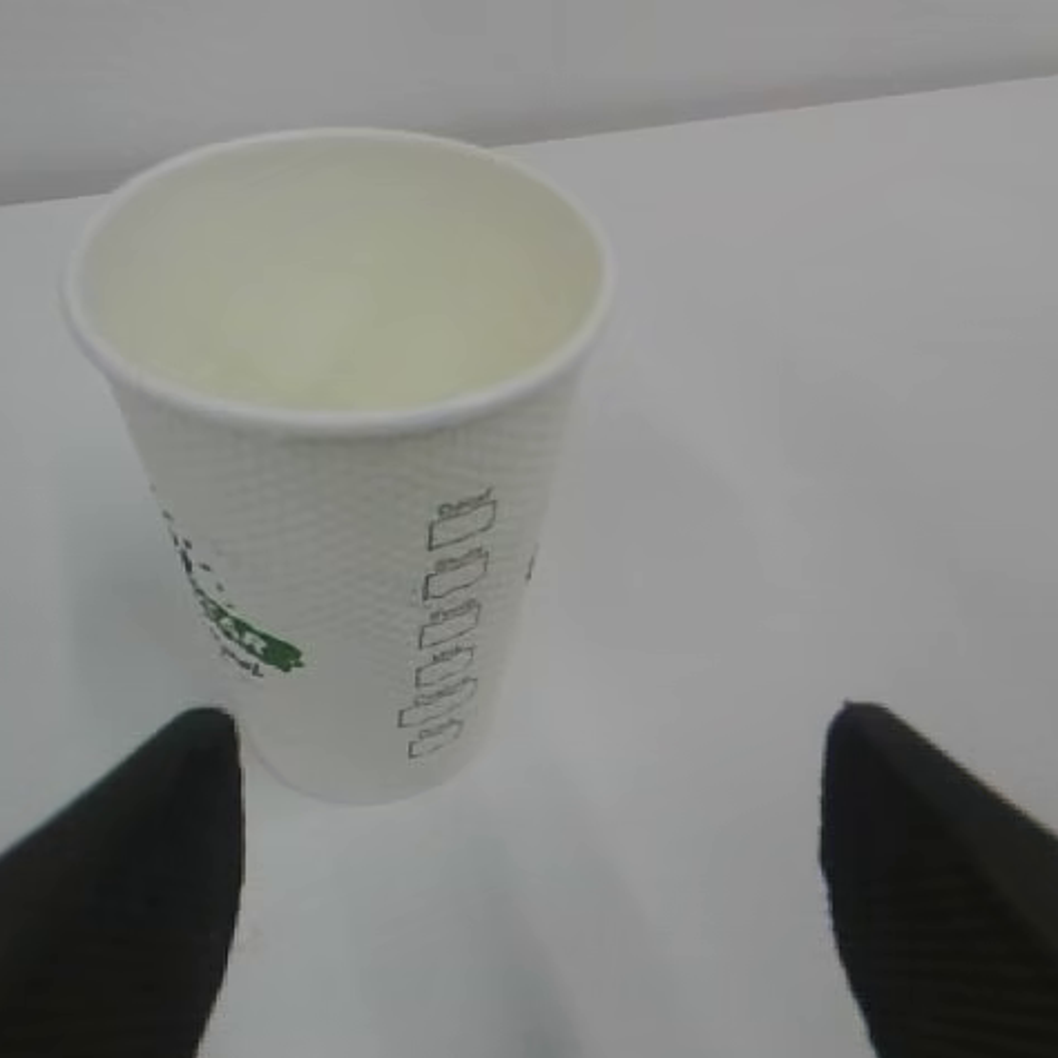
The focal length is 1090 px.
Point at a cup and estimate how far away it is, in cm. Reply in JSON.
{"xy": [344, 447], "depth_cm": 14.7}
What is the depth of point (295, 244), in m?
0.21
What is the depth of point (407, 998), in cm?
20.7
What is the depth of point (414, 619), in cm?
18.4
